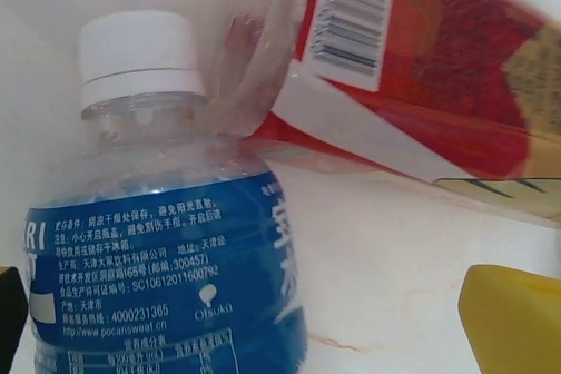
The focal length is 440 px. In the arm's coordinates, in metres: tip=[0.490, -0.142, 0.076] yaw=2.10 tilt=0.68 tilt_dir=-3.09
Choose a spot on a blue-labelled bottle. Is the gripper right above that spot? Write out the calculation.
Blue-labelled bottle: pixel (168, 305)
Spot straight below the gripper: (240, 288)
Offset right in the image ≈ -0.017 m
Offset up in the image ≈ 0.000 m
Image right, in the arm's axes = (cos(yaw), sin(yaw)) = (cos(2.10), sin(2.10)) = (-0.505, 0.863)
Image up, in the arm's axes = (-sin(yaw), cos(yaw)) = (-0.863, -0.505)
Move = offset right × image right + offset up × image up = -0.017 × (-0.505, 0.863) + 0.000 × (-0.863, -0.505) = (0.009, -0.015) m
Target = tip + move = (0.490, -0.142) + (0.009, -0.015) = (0.499, -0.157) m
Length of the move = √(0.009² + (-0.015)²) = 0.017 m
Lined up (within 0.02 m)? 0.017 < 0.02, so yes
